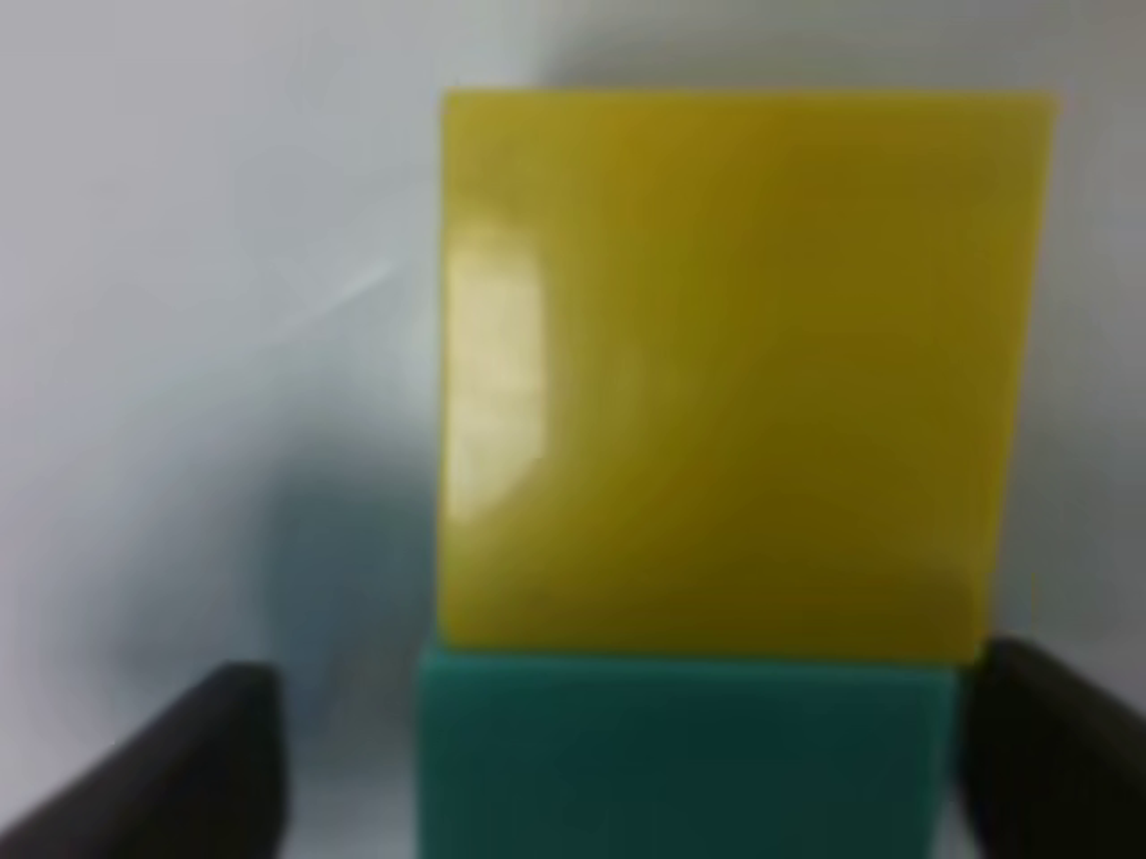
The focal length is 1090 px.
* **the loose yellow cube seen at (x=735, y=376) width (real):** 4.7 cm
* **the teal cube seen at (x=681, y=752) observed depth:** 9.7 cm
